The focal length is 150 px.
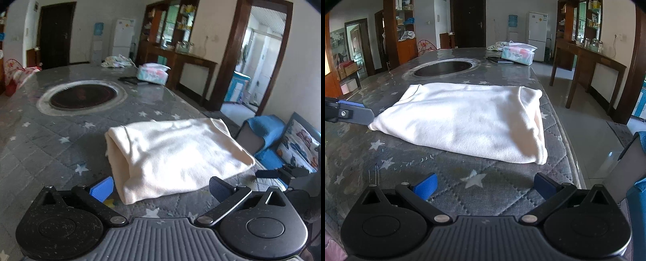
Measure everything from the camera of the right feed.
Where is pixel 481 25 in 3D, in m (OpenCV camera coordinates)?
(-0.112, -3.326, 3.439)

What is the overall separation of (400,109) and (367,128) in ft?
0.340

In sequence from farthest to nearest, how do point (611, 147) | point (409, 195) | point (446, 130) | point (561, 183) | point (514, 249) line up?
point (611, 147), point (446, 130), point (561, 183), point (409, 195), point (514, 249)

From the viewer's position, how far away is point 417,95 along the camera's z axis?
0.264 meters

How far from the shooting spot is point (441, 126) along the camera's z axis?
0.198m

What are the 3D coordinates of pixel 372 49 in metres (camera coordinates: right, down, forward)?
(-3.490, -2.755, 2.955)

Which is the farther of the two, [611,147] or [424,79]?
[611,147]

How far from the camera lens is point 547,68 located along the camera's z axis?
3.072m

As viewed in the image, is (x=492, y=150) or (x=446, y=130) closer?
(x=492, y=150)

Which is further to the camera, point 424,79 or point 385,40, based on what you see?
point 385,40

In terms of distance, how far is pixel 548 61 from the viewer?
3.469 m

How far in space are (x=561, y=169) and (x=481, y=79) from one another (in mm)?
318

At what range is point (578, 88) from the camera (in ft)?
7.253

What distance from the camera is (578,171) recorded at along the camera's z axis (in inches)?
6.30

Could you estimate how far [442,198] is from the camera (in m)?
0.138

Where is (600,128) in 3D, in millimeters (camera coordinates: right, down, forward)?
(1324, -114, 1335)

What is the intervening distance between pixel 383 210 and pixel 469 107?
193 millimetres

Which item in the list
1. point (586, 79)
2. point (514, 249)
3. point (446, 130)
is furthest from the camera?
point (586, 79)

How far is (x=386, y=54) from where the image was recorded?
8.988 feet

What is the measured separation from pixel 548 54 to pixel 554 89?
220.5cm

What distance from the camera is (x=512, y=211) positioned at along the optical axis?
0.423 ft

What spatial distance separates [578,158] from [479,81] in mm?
1071

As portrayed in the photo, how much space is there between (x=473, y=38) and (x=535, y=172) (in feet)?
15.565
